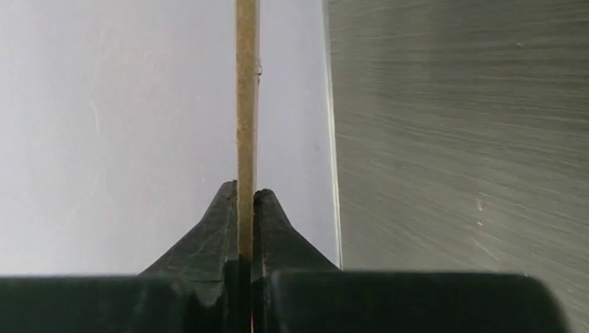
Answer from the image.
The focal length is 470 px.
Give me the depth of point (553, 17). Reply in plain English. Roughly 13.0 inches from the viewpoint.
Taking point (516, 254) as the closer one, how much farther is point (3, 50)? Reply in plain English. Around 3.9 inches, I think.
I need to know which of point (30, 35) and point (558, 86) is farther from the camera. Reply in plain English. Looks like point (30, 35).
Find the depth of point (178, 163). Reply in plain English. I'd estimate 24.8 inches.
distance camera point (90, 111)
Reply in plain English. Its depth is about 22.1 inches.
